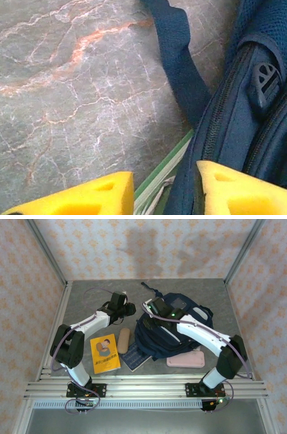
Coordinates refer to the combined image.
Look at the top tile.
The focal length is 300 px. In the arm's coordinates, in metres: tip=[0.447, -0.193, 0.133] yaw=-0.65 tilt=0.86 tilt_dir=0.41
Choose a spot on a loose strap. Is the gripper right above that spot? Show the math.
Loose strap: at (175, 55)
Spot straight below the gripper: (75, 164)
Gap right in the image ≈ 0.069 m
Gap up in the image ≈ 0.080 m
Image right, in the arm's axes = (cos(yaw), sin(yaw)) = (cos(-0.65), sin(-0.65)) = (0.796, -0.605)
Image up, in the arm's axes = (-sin(yaw), cos(yaw)) = (0.605, 0.796)
Move = gap right * image right + gap up * image up = 0.069 * (0.796, -0.605) + 0.080 * (0.605, 0.796) = (0.103, 0.022) m
New position = tip + move = (0.447, -0.193) + (0.103, 0.022) = (0.550, -0.171) m
Distance to move = sqrt(0.103^2 + 0.022^2) = 0.105 m
Lined up (within 0.02 m)? 0.105 >= 0.02, so no
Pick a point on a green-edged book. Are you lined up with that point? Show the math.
Green-edged book: at (154, 197)
Spot straight below the gripper: (75, 164)
Gap right in the image ≈ 0.053 m
Gap up in the image ≈ -0.023 m
Image right, in the arm's axes = (cos(yaw), sin(yaw)) = (cos(-0.65), sin(-0.65)) = (0.796, -0.605)
Image up, in the arm's axes = (-sin(yaw), cos(yaw)) = (0.605, 0.796)
Move = gap right * image right + gap up * image up = 0.053 * (0.796, -0.605) + (-0.023) * (0.605, 0.796) = (0.028, -0.050) m
New position = tip + move = (0.447, -0.193) + (0.028, -0.050) = (0.475, -0.243) m
Distance to move = sqrt(0.028^2 + (-0.050)^2) = 0.057 m
Lined up (within 0.02 m)? 0.057 >= 0.02, so no
